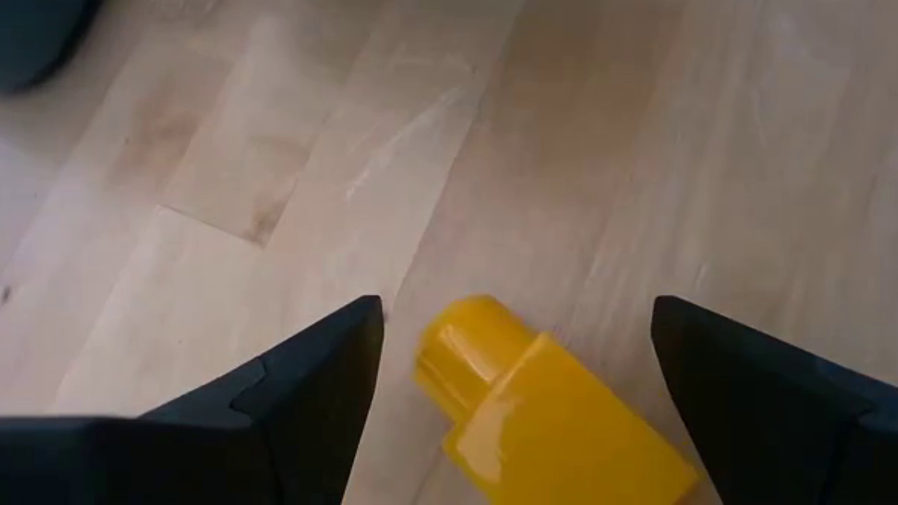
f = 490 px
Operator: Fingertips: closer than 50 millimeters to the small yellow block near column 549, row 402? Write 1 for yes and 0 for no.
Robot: 1
